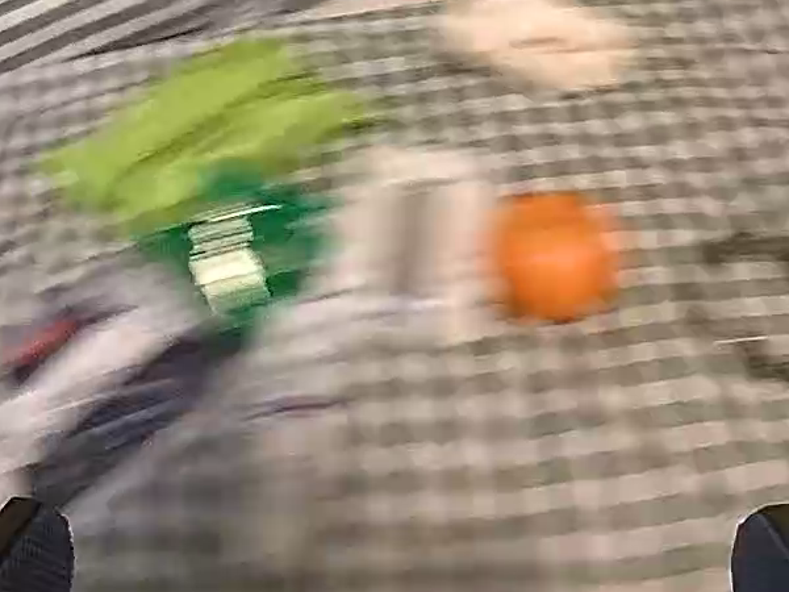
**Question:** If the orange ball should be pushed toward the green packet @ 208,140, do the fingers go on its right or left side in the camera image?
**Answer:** right

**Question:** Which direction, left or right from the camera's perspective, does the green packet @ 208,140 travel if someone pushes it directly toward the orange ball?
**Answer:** right

